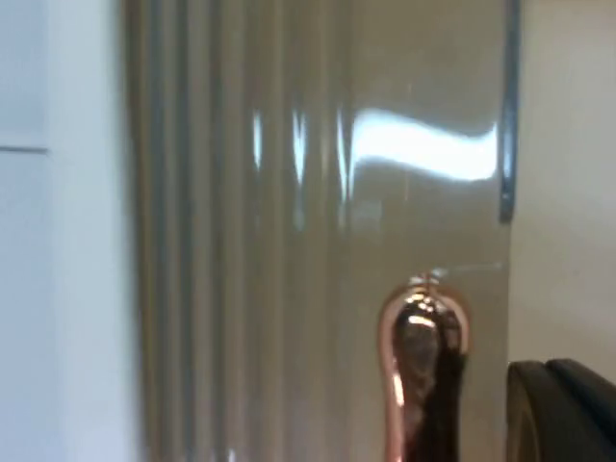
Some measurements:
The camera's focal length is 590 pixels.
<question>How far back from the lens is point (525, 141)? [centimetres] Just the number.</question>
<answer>32.5</answer>
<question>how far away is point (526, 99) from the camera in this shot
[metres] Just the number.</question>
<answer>0.323</answer>
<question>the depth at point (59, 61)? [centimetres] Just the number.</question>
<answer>39.8</answer>
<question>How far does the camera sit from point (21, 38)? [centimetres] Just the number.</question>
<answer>37.7</answer>
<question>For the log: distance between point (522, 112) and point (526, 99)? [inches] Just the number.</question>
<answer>0.3</answer>
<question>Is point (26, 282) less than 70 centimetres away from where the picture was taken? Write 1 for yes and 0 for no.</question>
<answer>1</answer>
